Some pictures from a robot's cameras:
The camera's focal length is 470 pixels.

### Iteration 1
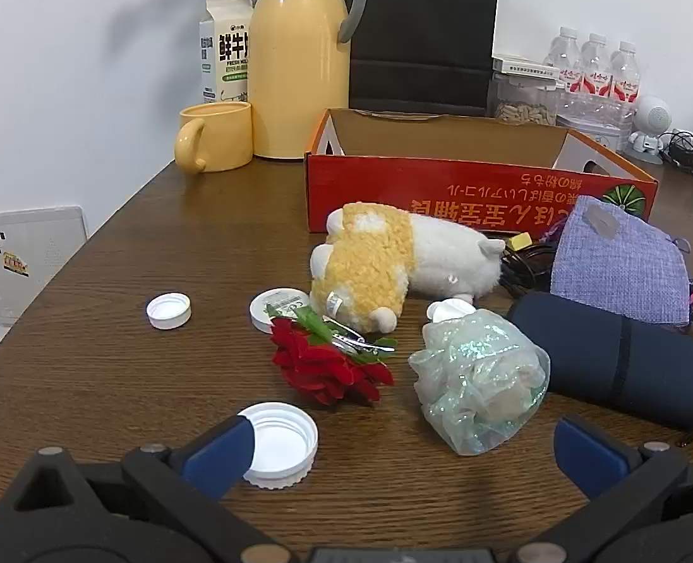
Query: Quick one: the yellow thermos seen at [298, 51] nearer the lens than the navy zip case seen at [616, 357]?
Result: no
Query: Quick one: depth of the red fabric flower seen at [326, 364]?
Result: The red fabric flower seen at [326, 364] sits about 0.208m away.
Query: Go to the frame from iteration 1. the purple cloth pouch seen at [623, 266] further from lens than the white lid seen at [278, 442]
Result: yes

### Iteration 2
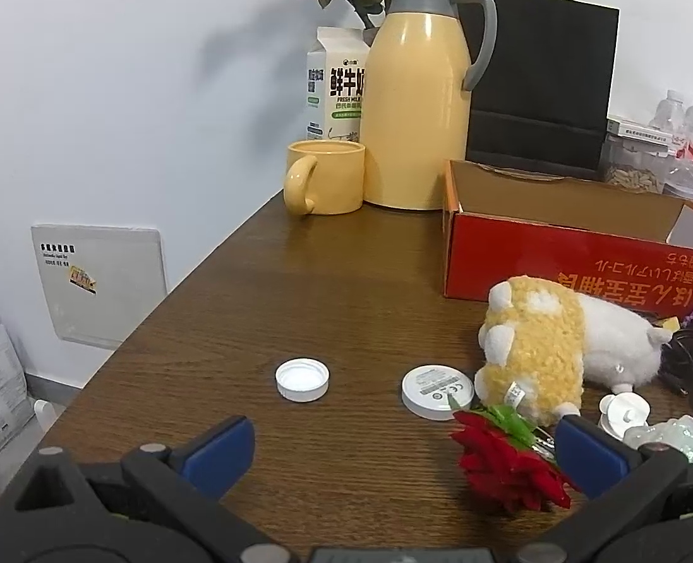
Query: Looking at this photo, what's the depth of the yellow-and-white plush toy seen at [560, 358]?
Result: Roughly 0.218m from the viewpoint.
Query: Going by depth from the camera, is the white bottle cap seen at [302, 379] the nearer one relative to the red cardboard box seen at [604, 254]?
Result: yes
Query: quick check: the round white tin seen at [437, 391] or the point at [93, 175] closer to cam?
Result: Going with the round white tin seen at [437, 391].
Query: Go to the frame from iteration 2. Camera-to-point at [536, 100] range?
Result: Approximately 0.627m.

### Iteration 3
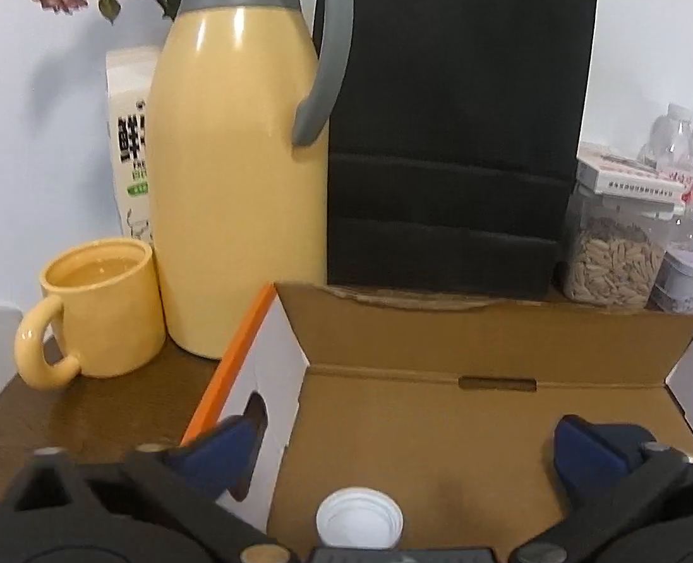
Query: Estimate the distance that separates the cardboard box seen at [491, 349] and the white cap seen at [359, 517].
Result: roughly 0.160m
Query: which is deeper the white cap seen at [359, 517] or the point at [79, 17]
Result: The point at [79, 17] is further away.
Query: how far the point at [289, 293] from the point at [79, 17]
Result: It's about 0.522m.

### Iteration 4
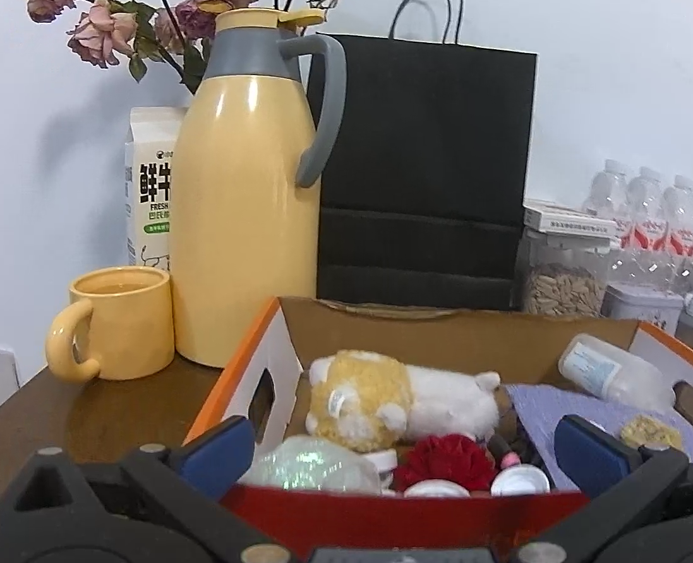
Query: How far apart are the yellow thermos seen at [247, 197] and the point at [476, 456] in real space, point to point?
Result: Approximately 0.257m.
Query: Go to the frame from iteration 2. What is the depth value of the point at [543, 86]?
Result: The depth is 0.616m.
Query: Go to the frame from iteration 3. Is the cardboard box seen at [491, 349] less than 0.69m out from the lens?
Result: yes
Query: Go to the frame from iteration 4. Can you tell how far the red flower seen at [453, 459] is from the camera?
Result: The depth is 0.236m.
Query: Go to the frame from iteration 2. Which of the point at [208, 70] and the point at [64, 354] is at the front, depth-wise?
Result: The point at [208, 70] is the nearer one.
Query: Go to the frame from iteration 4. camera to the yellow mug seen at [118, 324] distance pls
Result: It's 0.355m away.
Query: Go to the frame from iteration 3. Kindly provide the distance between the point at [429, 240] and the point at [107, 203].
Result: Roughly 0.449m.
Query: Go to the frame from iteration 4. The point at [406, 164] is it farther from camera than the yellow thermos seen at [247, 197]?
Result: yes
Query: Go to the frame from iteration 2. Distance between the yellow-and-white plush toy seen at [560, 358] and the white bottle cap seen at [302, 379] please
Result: About 0.140m.
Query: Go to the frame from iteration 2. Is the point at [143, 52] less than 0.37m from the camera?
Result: no
